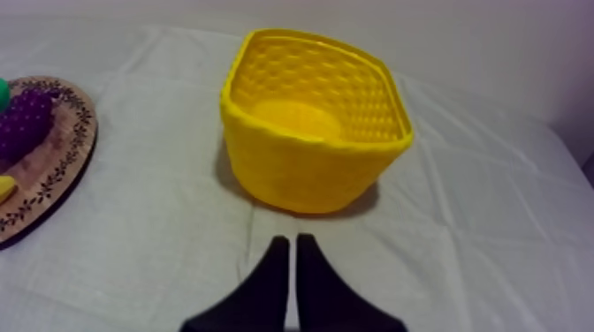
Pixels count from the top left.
Prompt: Give the pixel coordinates of the yellow basket.
Response: (300, 168)

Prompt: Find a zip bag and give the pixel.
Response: Can't see any zip bag.

